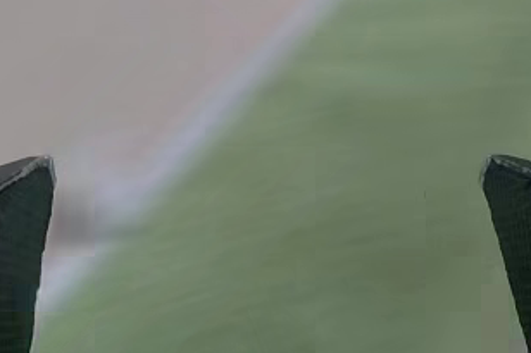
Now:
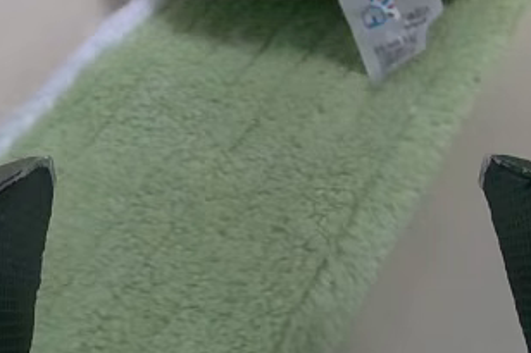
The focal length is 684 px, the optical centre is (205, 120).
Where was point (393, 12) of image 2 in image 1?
moved
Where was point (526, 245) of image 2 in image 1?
on the gripper
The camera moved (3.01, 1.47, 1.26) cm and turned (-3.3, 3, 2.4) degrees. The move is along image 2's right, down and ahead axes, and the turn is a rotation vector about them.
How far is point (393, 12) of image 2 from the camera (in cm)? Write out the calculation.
Match in image 1: it moved, so can't triangulate
Depth ≈ 17.8 cm
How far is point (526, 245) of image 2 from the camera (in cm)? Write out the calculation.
Match in image 1: it moves with the camera, so can't triangulate
Depth ≈ 8.9 cm
